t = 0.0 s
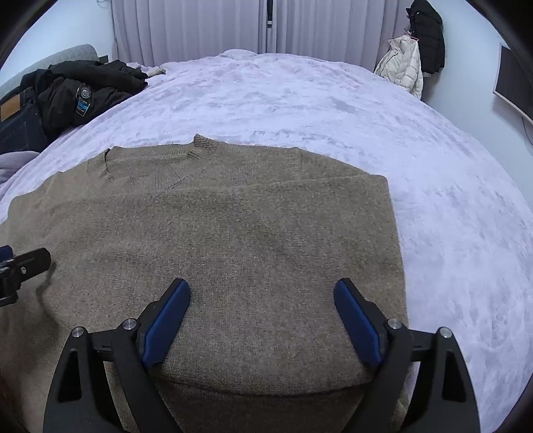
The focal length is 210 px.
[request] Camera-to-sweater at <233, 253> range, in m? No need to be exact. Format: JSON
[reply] {"estimate_m": 0.12}
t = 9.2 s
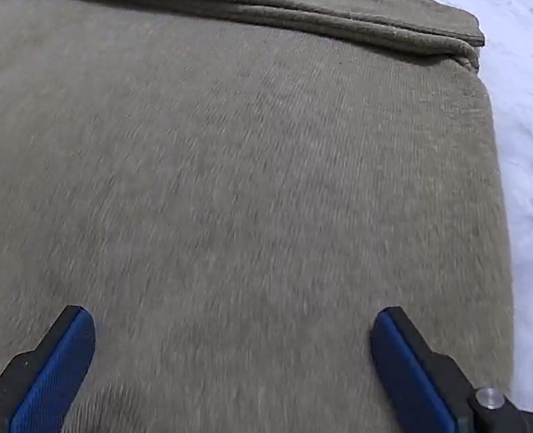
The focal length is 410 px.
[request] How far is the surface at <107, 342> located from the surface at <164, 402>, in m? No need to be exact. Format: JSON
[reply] {"estimate_m": 0.02}
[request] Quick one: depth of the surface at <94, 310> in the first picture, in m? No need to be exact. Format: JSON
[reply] {"estimate_m": 0.09}
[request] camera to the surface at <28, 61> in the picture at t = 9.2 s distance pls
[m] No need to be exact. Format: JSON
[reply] {"estimate_m": 0.18}
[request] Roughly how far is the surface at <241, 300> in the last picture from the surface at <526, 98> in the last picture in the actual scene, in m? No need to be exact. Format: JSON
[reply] {"estimate_m": 0.25}
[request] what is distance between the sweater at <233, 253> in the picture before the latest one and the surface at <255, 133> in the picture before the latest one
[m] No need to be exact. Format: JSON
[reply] {"estimate_m": 0.16}
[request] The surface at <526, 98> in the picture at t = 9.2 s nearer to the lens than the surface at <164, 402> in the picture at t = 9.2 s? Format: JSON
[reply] {"estimate": false}
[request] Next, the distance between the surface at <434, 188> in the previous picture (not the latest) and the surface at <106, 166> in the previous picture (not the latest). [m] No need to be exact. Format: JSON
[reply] {"estimate_m": 0.38}
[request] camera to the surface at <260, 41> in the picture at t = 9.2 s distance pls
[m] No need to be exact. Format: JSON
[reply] {"estimate_m": 0.22}
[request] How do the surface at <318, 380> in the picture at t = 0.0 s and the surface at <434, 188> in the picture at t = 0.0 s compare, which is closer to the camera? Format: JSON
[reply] {"estimate": "surface at <318, 380> in the picture at t = 0.0 s"}
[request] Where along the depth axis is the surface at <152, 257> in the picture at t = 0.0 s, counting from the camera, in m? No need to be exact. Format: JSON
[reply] {"estimate_m": 0.12}
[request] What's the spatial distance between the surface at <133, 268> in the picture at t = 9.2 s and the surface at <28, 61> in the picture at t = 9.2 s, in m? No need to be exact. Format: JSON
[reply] {"estimate_m": 0.15}
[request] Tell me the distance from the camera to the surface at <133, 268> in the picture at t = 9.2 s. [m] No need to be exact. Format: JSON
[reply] {"estimate_m": 0.12}
